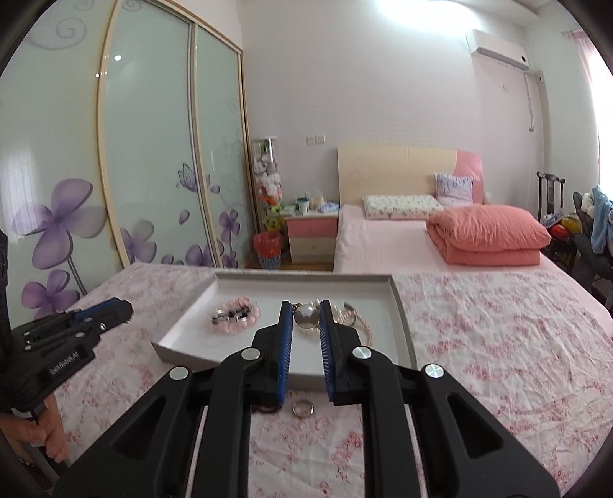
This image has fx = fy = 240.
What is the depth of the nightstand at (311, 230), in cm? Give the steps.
Physical size ≈ 46.1 cm
Endpoints: (311, 211), (313, 262)
Size in the image = √((313 − 311)² + (262 − 211)²) = 51 px
Depth = focal length × physical size ÷ size in the image = 240 × 46.1 ÷ 51 = 216.9 cm
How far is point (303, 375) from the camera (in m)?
0.21
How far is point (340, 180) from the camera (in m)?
2.12
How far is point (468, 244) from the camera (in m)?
0.94
